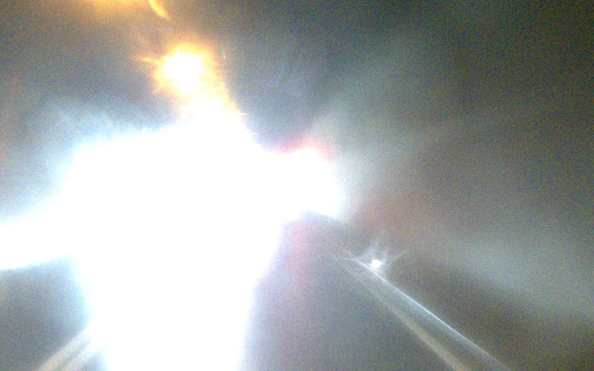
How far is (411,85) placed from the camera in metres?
13.8

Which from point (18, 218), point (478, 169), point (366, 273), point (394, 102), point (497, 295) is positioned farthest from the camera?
point (18, 218)

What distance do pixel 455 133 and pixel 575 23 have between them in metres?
4.59

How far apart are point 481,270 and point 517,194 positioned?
1.51 meters

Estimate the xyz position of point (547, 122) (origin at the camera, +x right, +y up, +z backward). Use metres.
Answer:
(3.11, 0.74, -8.28)

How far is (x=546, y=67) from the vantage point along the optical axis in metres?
7.98

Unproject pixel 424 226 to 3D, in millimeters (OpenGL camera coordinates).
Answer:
(2556, -782, -13296)

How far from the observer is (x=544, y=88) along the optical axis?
817 cm

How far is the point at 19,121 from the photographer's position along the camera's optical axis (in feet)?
61.4

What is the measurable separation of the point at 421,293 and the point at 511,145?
2.69 m

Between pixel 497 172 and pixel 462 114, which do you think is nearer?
pixel 497 172

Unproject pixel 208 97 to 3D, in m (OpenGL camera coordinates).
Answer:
(-3.60, 3.41, -26.54)

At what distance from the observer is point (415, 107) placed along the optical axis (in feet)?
47.2

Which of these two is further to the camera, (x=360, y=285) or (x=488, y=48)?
(x=360, y=285)

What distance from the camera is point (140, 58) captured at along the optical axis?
2015 centimetres

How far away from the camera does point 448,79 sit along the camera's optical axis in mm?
11732

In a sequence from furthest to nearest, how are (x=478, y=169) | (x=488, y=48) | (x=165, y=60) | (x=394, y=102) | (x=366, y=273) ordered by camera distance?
(x=165, y=60), (x=394, y=102), (x=366, y=273), (x=478, y=169), (x=488, y=48)

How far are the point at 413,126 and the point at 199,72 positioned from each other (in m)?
8.68

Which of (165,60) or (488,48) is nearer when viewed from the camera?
(488,48)

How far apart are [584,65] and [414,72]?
662cm

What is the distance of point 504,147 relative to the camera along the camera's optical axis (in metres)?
9.38

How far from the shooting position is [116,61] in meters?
20.0

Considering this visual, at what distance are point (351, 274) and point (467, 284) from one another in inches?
99.1
